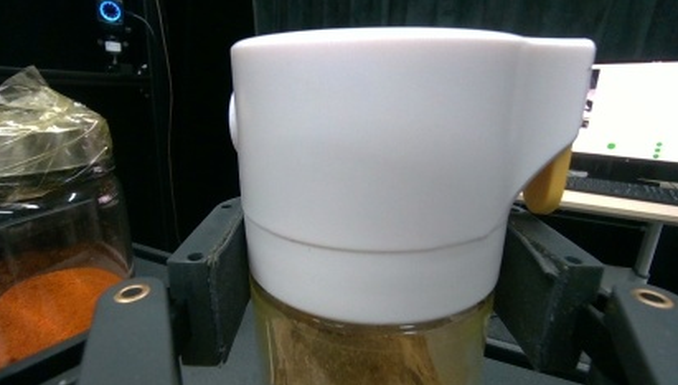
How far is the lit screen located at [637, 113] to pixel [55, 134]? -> 65.5 inches
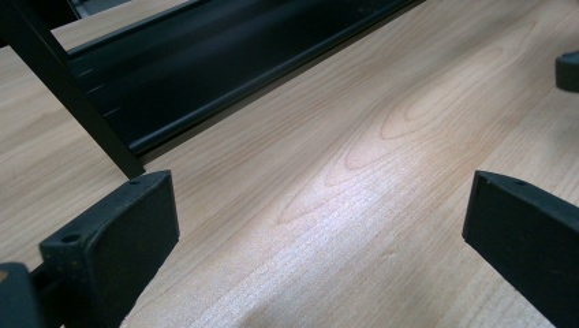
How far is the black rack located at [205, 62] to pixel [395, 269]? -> 7.5 inches
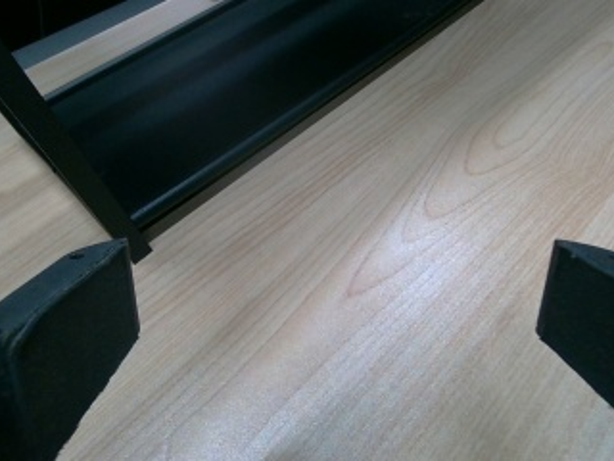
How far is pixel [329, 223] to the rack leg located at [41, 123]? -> 3.8 inches
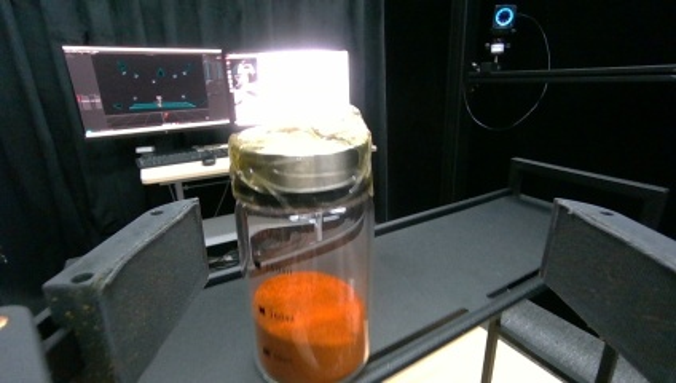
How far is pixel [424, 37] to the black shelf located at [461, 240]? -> 51.1 inches
